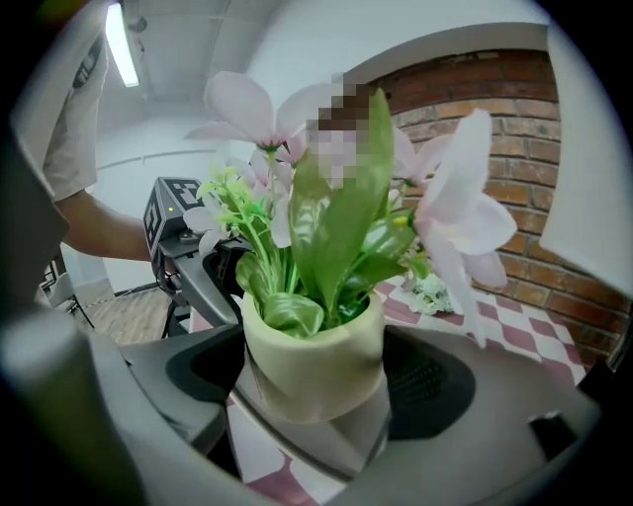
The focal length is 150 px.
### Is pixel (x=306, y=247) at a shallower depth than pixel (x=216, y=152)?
yep

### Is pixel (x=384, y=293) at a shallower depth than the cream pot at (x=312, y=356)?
nope

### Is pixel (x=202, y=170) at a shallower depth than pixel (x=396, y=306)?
nope

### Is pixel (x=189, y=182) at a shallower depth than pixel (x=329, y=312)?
nope

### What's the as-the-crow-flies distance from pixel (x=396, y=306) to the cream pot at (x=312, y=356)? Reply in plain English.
Taking depth into account, pixel (x=396, y=306) and the cream pot at (x=312, y=356) are 30 centimetres apart.

